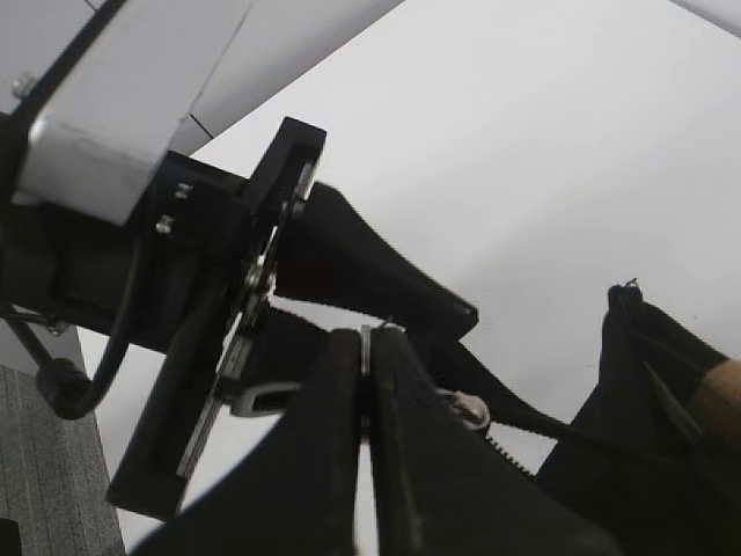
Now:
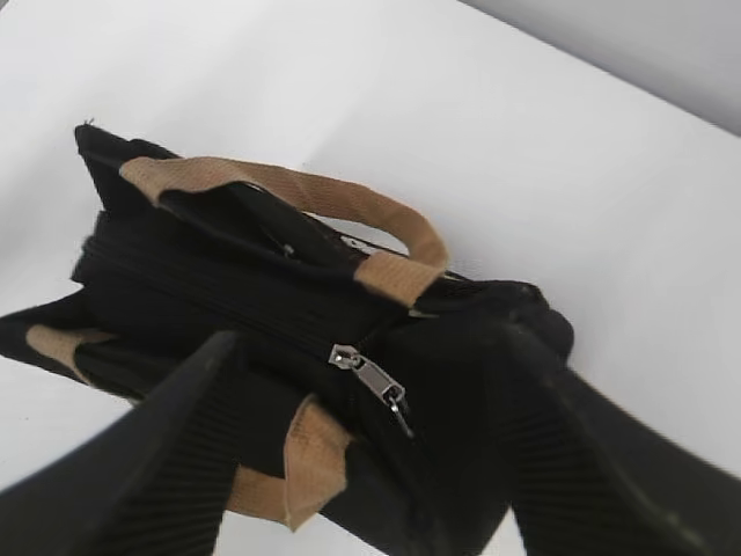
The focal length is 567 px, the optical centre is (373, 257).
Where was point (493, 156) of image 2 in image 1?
out of view
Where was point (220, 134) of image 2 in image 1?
[586, 255]
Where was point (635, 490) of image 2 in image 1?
on the gripper
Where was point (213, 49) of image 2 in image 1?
[591, 150]
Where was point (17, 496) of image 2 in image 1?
on the gripper
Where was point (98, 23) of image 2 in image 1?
[449, 93]
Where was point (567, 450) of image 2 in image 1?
on the gripper
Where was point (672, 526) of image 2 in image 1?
on the gripper
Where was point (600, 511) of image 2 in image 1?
on the gripper
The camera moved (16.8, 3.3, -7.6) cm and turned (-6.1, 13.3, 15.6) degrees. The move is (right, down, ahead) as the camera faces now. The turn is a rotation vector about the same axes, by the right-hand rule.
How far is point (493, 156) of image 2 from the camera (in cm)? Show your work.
Match in image 1: out of view, so can't triangulate
Estimated depth ≈ 40.3 cm
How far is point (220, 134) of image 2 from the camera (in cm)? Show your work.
Match in image 1: (586, 255)
Lens distortion: small
Without the rotation = (586, 255) rotated by (6.1, -13.3, -15.6) degrees = (433, 159)
Shift in x = 433 - 220 = 213 px
Pixels from centre = 433 - 373 = 60 px
Depth = (focal length × move right - pixels from centre × move ahead) / shift = (567 × 16.8 - 60 × (-7.6)) / 213 = (9525.6 - (-456)) / 213 = 9981.6 / 213 = 46.9 cm
